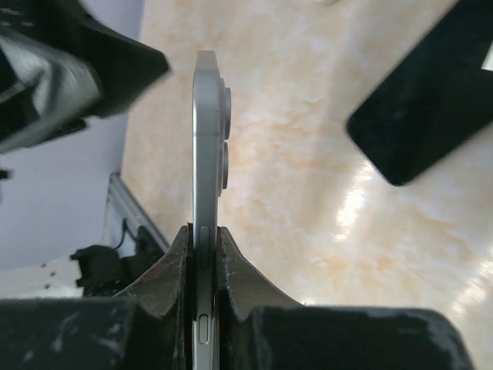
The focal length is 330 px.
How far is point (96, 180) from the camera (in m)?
0.81
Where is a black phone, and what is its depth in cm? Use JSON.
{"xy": [469, 72], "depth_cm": 21.2}
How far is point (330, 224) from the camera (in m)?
0.31
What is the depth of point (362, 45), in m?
0.28
